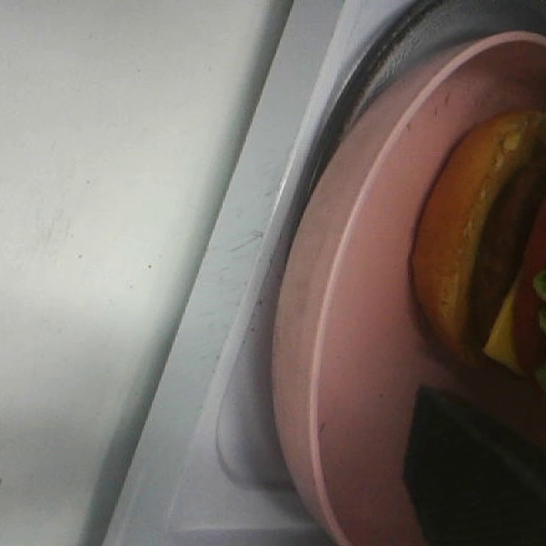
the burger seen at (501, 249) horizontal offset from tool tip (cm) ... right: 11.0
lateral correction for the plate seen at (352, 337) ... right
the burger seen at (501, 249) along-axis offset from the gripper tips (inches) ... 4.3
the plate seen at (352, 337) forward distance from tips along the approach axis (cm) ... 11.9
